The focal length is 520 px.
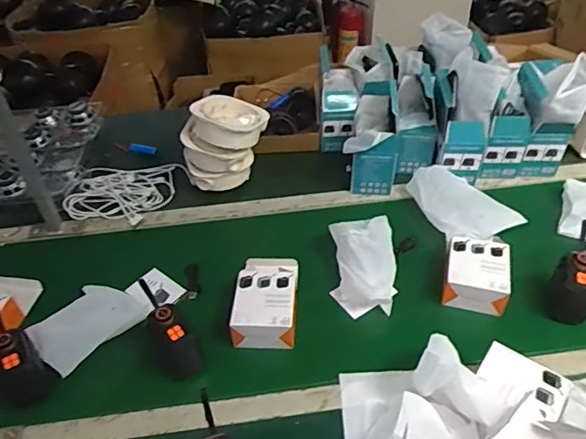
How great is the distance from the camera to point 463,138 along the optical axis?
1.070 metres

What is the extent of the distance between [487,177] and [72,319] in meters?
0.884

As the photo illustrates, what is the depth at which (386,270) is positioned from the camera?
901mm

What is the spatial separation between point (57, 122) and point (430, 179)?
3.105ft

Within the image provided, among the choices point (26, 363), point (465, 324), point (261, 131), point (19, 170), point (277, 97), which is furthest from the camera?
point (277, 97)

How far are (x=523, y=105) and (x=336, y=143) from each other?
1.362ft

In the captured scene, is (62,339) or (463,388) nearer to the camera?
(463,388)

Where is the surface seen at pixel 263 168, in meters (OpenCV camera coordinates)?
(-0.068, -0.119, 1.200)

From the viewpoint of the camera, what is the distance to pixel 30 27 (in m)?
2.392

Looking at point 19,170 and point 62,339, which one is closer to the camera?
point 62,339

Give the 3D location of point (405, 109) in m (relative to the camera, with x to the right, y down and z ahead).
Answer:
(0.257, -0.251, 1.175)

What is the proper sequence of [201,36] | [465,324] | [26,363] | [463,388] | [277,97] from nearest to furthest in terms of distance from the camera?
1. [463,388]
2. [26,363]
3. [465,324]
4. [277,97]
5. [201,36]

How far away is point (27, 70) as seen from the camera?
1.833 meters

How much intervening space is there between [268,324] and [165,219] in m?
0.416

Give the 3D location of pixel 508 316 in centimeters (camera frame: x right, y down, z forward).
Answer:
(37.5, 16.9, 89.5)

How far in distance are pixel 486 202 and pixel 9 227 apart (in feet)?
3.362

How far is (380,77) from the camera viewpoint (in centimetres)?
115.3

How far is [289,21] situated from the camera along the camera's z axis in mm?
2387

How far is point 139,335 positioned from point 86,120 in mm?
725

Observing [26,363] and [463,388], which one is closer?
[463,388]

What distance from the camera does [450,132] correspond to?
1.065 meters

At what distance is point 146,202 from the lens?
1148 millimetres

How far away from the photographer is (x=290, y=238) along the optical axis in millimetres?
1051
